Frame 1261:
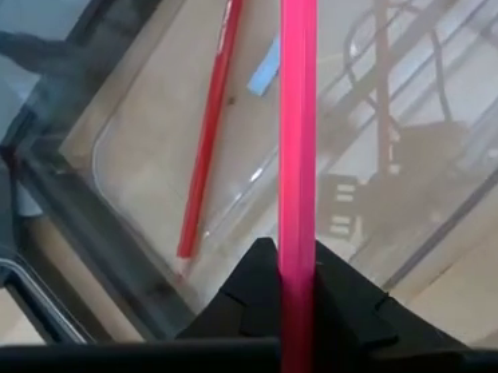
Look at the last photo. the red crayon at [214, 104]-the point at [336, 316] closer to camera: point at [336, 316]
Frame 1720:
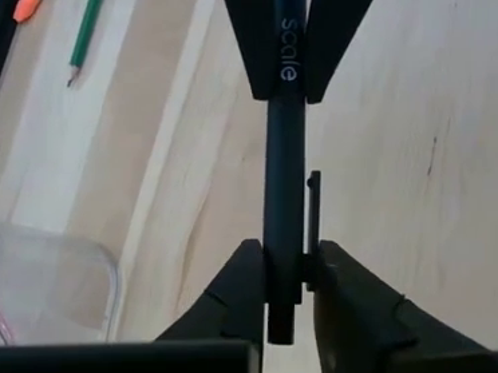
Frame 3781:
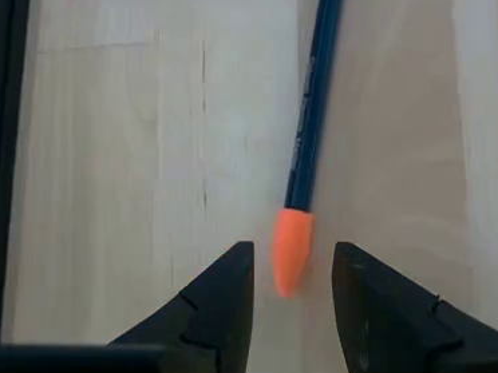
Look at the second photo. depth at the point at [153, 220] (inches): 10.9
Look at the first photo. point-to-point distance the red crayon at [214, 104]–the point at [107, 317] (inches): 4.9
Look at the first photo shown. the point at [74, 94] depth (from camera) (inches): 9.2
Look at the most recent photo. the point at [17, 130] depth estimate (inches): 6.1
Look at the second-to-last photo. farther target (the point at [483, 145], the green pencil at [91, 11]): green pencil at [91, 11]
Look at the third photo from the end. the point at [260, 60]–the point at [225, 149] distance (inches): 1.8
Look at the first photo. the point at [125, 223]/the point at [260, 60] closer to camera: point at [260, 60]
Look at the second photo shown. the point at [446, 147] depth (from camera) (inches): 9.2
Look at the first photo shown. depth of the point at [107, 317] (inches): 9.1
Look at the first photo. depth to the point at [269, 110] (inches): 8.1
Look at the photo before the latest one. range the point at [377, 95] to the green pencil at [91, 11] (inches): 8.4
